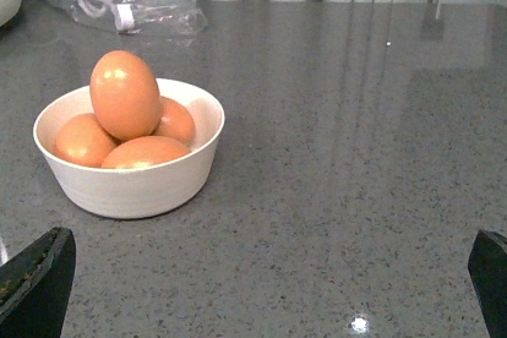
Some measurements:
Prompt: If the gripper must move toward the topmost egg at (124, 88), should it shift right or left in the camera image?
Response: left

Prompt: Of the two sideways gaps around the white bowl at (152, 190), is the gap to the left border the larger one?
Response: no

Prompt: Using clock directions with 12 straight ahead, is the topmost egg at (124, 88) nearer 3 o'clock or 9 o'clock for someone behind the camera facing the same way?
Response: 9 o'clock

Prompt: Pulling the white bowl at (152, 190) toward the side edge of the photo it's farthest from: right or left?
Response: right

